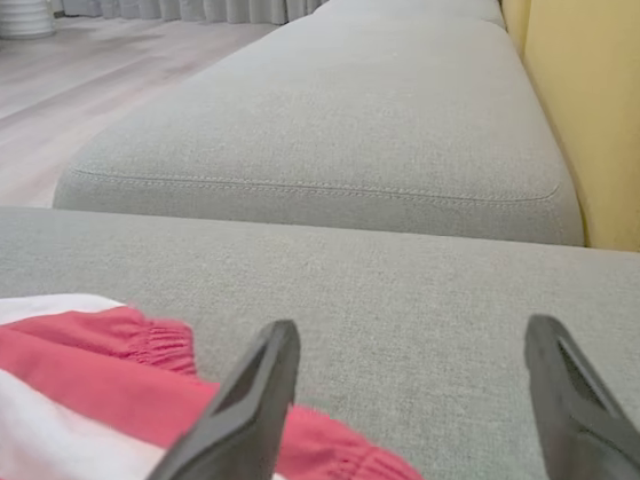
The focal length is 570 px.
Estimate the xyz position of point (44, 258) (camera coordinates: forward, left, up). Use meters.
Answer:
(0.356, 0.160, -0.012)

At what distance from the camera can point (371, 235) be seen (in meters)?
0.398

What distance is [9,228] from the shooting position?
406mm

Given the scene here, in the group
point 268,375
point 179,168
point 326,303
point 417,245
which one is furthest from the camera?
point 179,168

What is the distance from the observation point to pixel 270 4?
12.227ft

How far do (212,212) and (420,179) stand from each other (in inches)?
8.20

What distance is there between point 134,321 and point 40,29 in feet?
11.977

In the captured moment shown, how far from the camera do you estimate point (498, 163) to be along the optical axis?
57.0 cm

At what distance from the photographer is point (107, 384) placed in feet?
0.575

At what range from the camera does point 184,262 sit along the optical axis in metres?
0.344

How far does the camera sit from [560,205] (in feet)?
1.783

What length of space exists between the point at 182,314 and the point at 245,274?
51 mm

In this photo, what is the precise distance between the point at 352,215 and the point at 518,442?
0.370m

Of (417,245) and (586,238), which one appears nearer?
(417,245)

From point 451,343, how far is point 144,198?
42.3 centimetres

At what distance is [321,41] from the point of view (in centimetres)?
106.5

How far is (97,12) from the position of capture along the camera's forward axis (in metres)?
3.987

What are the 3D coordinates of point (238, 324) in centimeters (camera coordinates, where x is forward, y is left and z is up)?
(27.7, 3.8, -4.1)

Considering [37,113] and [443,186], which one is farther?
[37,113]

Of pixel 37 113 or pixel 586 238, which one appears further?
pixel 37 113

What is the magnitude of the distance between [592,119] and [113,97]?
1.960 metres

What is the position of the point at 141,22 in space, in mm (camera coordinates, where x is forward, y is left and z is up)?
(3780, 1077, 1326)

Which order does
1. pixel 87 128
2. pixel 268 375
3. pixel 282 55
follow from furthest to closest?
1. pixel 87 128
2. pixel 282 55
3. pixel 268 375
